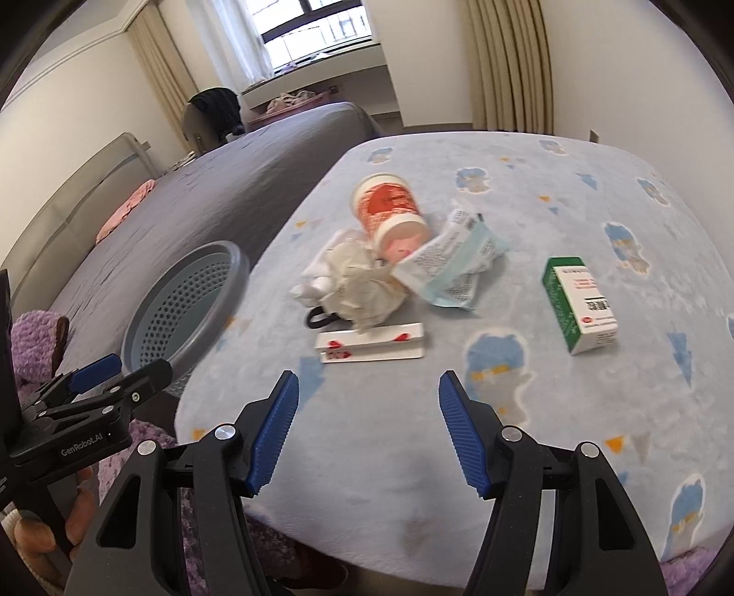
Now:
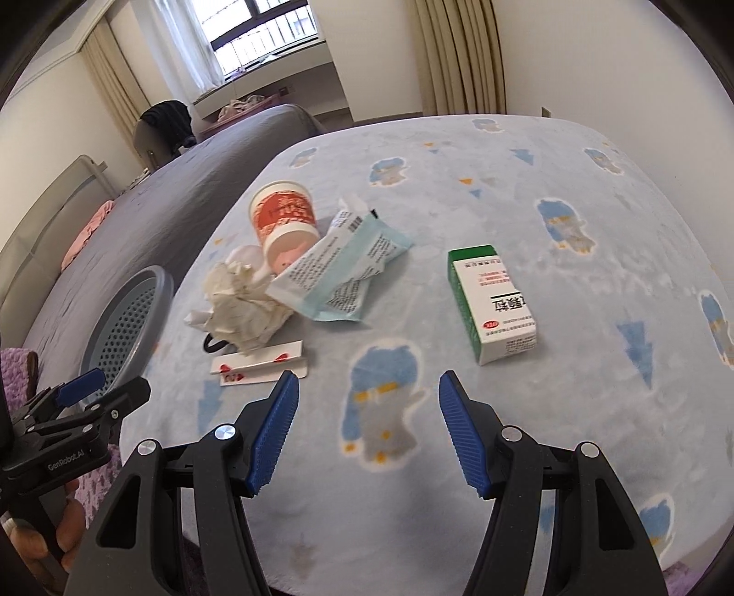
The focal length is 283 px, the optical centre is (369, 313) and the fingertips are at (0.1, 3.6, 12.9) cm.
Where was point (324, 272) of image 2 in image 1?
[448, 261]
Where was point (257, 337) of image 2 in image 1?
[376, 316]
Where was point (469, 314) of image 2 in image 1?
[569, 311]
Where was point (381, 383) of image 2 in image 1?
[495, 365]
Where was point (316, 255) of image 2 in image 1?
[440, 246]
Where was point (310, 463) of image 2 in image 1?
[428, 438]
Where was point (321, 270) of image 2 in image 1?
[445, 259]
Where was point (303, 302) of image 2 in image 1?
[425, 287]
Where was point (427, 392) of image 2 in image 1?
[533, 375]
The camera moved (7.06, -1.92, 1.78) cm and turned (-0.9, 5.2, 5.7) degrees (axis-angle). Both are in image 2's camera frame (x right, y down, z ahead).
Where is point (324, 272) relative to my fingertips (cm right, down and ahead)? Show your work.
In image 1: (448, 261)
Lens distortion: small
Without the rotation = (448, 261) rotated by (0.9, -5.2, -5.7) degrees = (416, 251)
Parallax in x = 416 − 324 = 92 px
Pixels from centre = 416 − 369 = 47 px
Depth = (focal length × move right − pixels from centre × move ahead) ÷ parallax = (283 × 7.06 − 47 × 1.78) ÷ 92 = (1997.98 − 83.66) ÷ 92 = 1914.32 ÷ 92 = 20.8 cm
Right of the camera = (x − centre x) × depth ÷ focal length = (324 − 369) × 20.8 ÷ 283 = -3.3 cm
Down from the camera = (y − centre y) × depth ÷ focal length = (272 − 313) × 20.8 ÷ 283 = -3.0 cm
Offset = (right, down, depth) − fingertips = (-3.3, -3.0, 20.8) − (0.1, 3.6, 12.9) = (-3.4, -6.6, 7.9) cm
Between the fingers? no
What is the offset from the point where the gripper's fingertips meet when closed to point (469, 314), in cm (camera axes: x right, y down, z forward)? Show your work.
In image 1: (569, 311)
Lens distortion: too large to triangulate
Estimated depth ≈ 16.8 cm
Right of the camera ≈ 6.2 cm
Down from the camera ≈ 0.1 cm
Offset = (right, down, depth) − fingertips = (6.2, 0.1, 16.8) − (0.1, 3.6, 12.9) = (6.1, -3.5, 3.9) cm
Between the fingers? no
